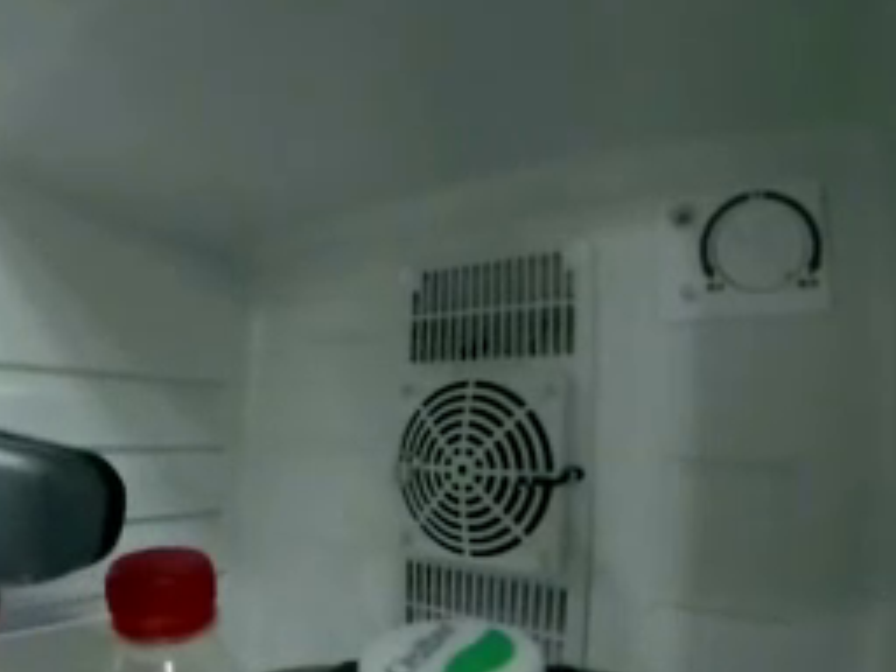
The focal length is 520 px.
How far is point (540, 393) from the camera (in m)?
0.22
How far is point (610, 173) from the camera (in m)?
0.20
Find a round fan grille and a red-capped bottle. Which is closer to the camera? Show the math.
Round fan grille: pixel (488, 463), depth ≈ 22.7 cm
Red-capped bottle: pixel (159, 596), depth ≈ 12.6 cm
Compare the depths: 12.6 < 22.7
Closer to the camera: red-capped bottle
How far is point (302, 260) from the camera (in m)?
0.31
